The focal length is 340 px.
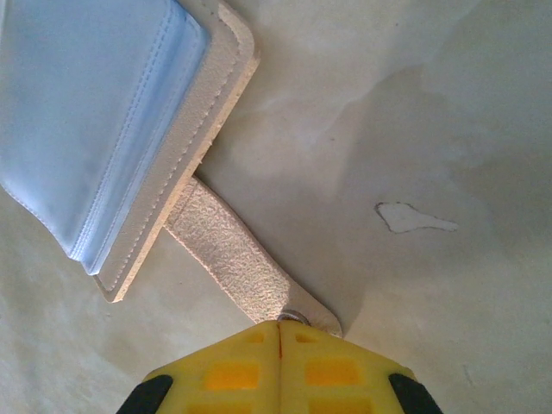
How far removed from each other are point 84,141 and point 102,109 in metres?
0.01

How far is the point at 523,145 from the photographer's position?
0.06 m

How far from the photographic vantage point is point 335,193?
8.0cm

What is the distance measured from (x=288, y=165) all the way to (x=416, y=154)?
29 millimetres

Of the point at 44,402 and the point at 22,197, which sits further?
the point at 44,402

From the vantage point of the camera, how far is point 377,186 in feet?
0.25

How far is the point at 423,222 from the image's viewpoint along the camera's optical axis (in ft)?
0.24

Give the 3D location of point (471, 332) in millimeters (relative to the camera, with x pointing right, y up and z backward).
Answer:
(43, -27, -74)

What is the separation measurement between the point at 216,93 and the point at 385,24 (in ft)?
0.13

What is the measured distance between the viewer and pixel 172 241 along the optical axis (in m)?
0.11

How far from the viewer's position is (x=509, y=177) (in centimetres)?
6.3

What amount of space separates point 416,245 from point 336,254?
0.061ft

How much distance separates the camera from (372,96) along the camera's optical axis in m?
0.07

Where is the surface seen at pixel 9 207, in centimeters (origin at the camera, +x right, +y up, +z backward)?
(-12.2, 0.1, -15.3)

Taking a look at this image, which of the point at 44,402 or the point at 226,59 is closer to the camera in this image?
the point at 226,59

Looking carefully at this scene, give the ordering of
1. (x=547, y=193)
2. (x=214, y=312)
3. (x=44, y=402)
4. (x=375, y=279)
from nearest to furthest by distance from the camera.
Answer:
(x=547, y=193), (x=375, y=279), (x=214, y=312), (x=44, y=402)

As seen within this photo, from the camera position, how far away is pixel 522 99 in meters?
0.06
